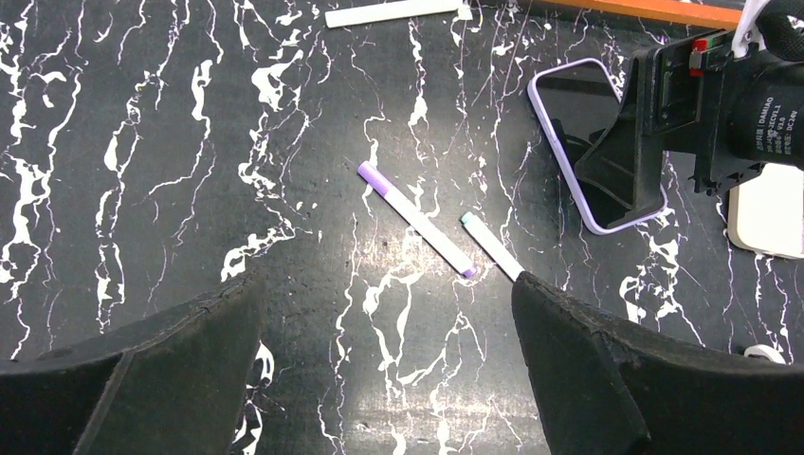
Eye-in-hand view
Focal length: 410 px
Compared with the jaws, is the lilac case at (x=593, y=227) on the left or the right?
Right.
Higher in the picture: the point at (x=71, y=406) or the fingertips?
The fingertips.
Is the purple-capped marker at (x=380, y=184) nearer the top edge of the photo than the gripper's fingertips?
Yes.
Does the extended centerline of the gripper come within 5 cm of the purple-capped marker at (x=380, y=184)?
No.
